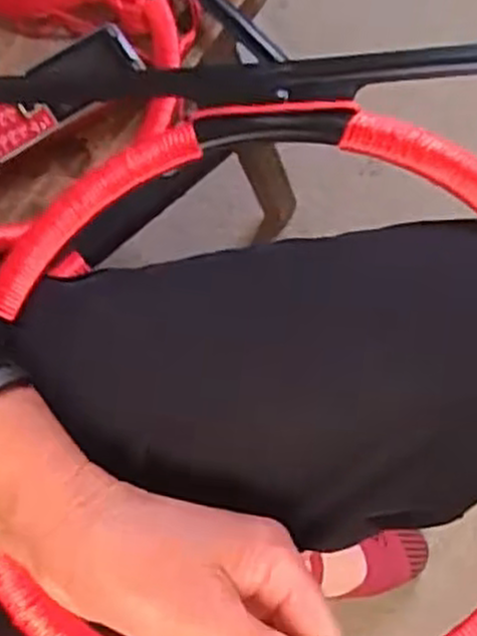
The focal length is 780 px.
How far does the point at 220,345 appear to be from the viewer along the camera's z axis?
0.349m

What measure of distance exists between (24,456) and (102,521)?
0.037 m

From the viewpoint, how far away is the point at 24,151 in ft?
1.942

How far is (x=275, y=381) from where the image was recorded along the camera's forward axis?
13.52 inches

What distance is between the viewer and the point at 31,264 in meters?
0.365

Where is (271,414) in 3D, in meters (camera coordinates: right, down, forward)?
(0.015, 0.043, 0.336)

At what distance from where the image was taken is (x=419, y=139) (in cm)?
36.0

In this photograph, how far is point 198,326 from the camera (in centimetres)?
35.4

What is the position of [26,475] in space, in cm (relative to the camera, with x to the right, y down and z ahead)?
(-7.5, 5.6, 27.0)

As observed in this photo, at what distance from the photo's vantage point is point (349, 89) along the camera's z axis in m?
0.386

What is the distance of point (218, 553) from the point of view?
27.5cm

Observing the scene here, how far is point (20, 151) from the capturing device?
0.589 meters

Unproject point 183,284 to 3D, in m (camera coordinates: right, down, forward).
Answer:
(-0.025, -0.013, 0.365)

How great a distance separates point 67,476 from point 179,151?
17.5 cm
